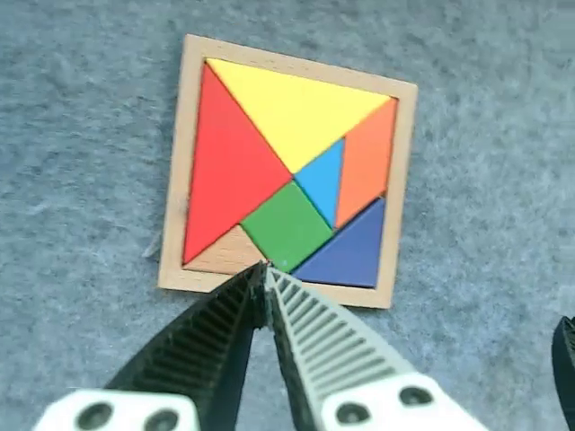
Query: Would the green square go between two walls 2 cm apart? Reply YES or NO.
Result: NO
